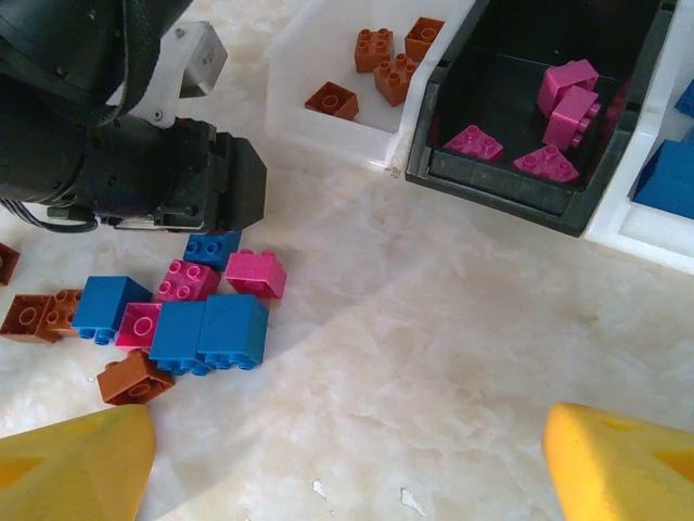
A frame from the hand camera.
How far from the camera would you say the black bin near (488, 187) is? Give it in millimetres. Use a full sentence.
Measured from the camera, the black bin near (488, 187) is 278 mm away.
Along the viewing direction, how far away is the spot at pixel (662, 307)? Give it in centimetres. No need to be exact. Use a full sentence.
Seen from the camera, the spot at pixel (662, 307) lies at a depth of 26 cm.
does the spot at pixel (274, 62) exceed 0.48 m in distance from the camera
nope
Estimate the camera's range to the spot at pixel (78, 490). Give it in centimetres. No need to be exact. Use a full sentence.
The camera sees the spot at pixel (78, 490) at a depth of 7 cm.
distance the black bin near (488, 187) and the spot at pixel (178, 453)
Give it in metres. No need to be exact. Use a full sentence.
The segment joining the black bin near (488, 187) and the spot at pixel (178, 453) has a length of 0.26 m.
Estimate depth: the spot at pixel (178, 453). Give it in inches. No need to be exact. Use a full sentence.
The spot at pixel (178, 453) lies at roughly 11 in from the camera.
